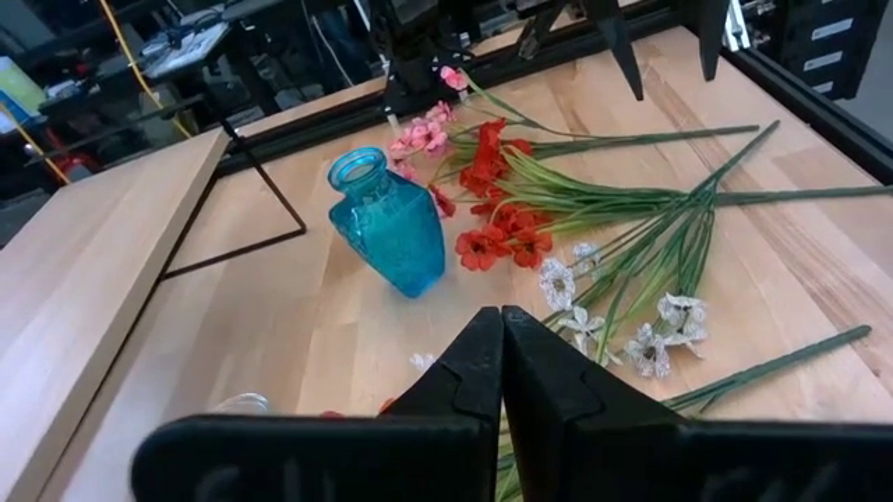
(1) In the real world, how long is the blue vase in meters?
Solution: about 0.135 m
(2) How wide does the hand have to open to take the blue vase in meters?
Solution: about 0.072 m
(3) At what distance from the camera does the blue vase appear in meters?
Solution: about 0.346 m
